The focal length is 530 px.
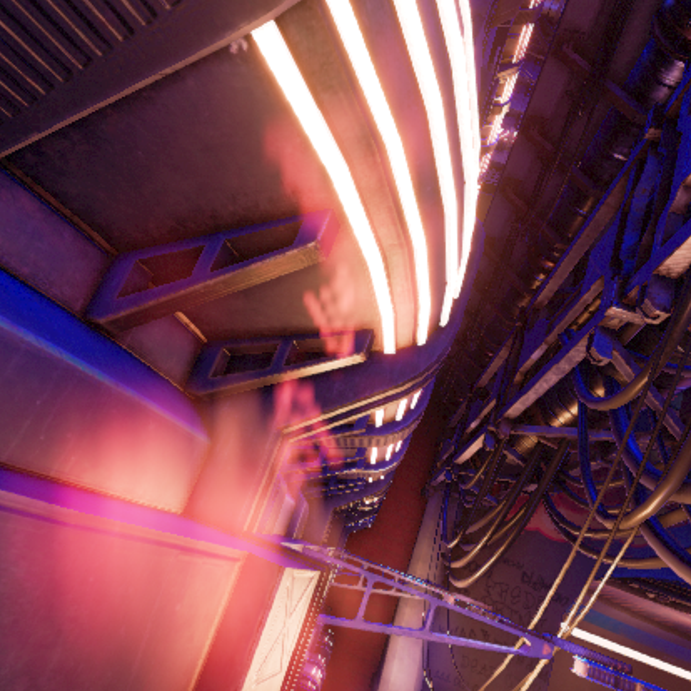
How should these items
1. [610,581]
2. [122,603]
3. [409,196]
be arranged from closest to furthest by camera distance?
1. [122,603]
2. [409,196]
3. [610,581]

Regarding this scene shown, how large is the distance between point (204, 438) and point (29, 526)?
51.7 inches

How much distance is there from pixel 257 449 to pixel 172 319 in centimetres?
70

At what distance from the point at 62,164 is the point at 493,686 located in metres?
20.8

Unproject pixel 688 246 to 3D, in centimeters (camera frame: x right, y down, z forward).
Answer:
(257, -74, 419)

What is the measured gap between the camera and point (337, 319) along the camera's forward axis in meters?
2.21

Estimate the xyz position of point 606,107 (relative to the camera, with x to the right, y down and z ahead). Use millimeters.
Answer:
(3948, -3601, 8509)

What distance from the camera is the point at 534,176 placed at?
33.6ft

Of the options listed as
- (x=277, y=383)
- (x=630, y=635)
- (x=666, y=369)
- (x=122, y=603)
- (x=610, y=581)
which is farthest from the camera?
(x=630, y=635)

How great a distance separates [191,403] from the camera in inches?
94.0

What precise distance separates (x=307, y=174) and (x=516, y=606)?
2039 centimetres

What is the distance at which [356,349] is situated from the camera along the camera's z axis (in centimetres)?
227

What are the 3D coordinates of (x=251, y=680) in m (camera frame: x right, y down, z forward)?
(-0.29, 1.04, 1.59)

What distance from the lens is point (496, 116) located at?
18472mm

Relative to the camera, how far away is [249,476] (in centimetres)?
234

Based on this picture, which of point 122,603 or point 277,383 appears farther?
point 277,383

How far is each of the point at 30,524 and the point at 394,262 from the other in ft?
4.33

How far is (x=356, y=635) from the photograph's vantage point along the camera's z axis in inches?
788

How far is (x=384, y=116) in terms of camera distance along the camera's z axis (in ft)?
4.37

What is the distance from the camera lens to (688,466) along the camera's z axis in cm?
415

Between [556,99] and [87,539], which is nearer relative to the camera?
[87,539]

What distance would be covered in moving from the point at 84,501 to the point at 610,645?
62.2m

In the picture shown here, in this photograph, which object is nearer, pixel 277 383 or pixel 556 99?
pixel 277 383
